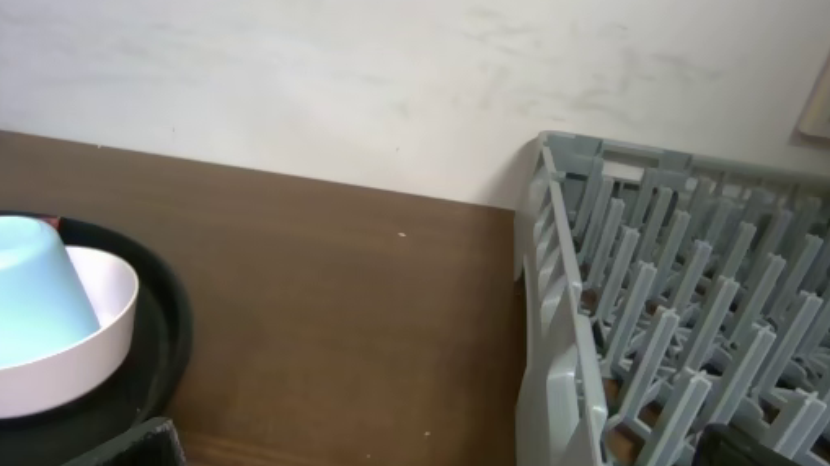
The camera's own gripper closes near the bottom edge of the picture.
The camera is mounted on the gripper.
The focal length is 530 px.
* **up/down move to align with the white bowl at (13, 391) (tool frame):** Down: 10.0 cm.
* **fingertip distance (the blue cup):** 26.3 cm.
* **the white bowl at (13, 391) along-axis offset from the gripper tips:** 13.6 cm.
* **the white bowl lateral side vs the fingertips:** Left.
